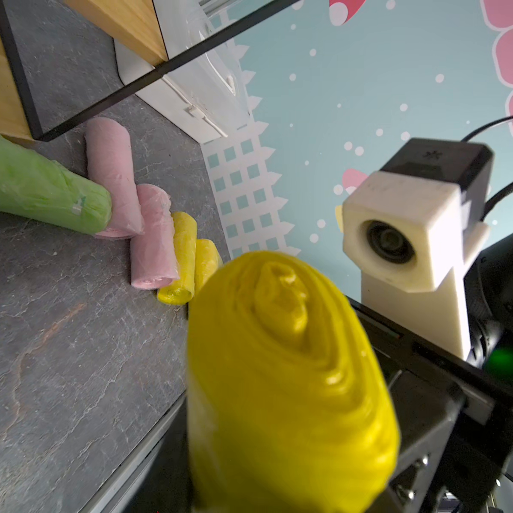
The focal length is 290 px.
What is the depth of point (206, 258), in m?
0.471
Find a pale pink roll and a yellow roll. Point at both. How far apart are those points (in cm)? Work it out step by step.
Pale pink roll: pixel (156, 273), depth: about 35.7 cm
Yellow roll: pixel (175, 294), depth: about 41.1 cm
Gap across the image: about 3.4 cm
Depth gap = 41.1 - 35.7 = 5.4 cm
Straight-line distance = sqrt(gap across the image^2 + depth gap^2) = sqrt(3.4^2 + 5.4^2) = 6.4 cm
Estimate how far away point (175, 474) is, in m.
0.065
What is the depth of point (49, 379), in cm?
25.4
